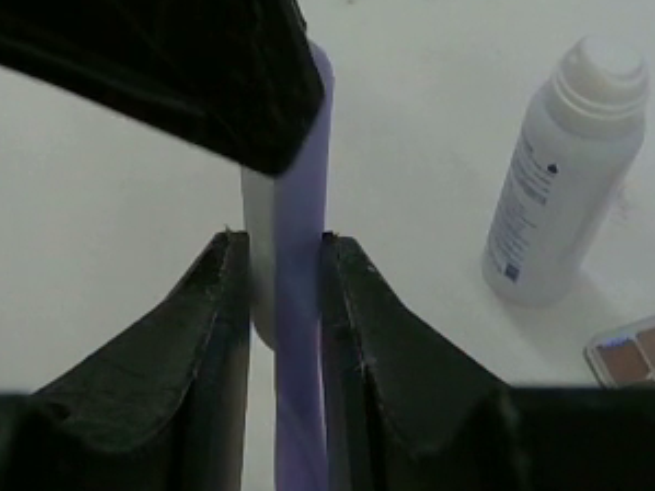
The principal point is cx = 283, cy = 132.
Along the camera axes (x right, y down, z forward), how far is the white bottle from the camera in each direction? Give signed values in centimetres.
[10.4, -0.5, 29.8]
